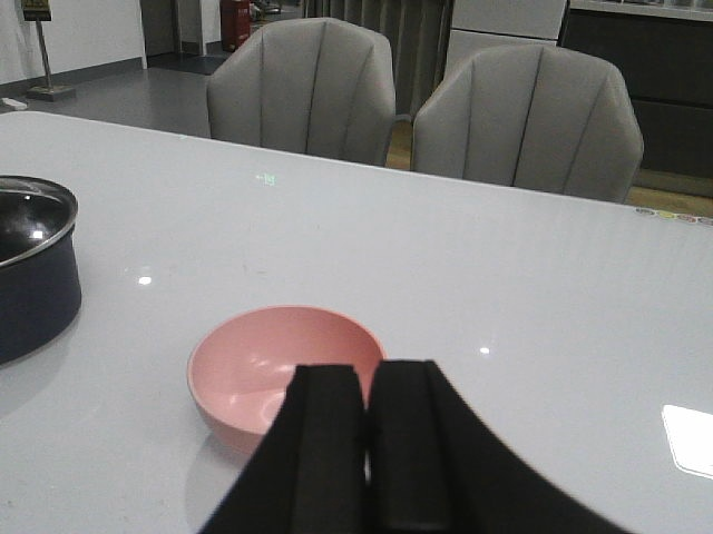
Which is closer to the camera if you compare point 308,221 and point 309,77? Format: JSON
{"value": "point 308,221"}
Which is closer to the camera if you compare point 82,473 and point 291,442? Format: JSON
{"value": "point 291,442"}
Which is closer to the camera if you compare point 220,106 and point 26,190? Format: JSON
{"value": "point 26,190"}
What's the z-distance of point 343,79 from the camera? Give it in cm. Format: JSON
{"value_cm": 135.8}
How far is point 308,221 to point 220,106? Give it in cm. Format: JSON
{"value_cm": 77.7}
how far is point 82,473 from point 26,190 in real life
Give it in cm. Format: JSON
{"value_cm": 28.8}
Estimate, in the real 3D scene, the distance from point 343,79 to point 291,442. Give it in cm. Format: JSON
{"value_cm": 135.3}
